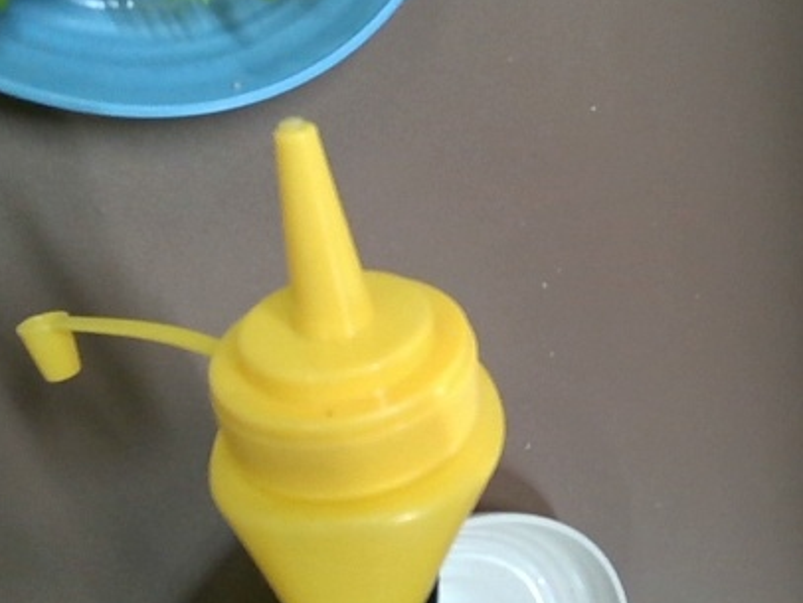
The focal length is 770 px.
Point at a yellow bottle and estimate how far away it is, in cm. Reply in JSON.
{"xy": [356, 404], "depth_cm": 9.5}
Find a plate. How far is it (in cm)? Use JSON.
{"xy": [111, 48], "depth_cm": 21.0}
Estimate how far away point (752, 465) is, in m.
0.421
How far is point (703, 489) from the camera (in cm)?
40.3
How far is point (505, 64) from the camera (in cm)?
28.5
